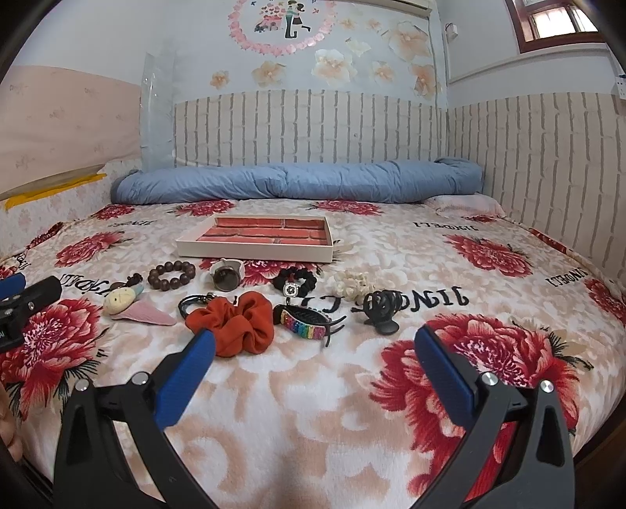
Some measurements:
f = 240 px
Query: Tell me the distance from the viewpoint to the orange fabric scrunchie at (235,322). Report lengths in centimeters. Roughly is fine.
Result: 23
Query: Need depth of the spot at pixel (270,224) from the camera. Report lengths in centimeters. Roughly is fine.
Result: 68
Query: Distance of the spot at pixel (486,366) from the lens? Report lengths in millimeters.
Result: 198
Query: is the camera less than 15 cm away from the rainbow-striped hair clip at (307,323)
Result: no
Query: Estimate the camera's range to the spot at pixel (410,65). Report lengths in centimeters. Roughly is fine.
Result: 113
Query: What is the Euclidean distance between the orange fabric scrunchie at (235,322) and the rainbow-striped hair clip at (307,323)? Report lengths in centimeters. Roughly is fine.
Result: 8
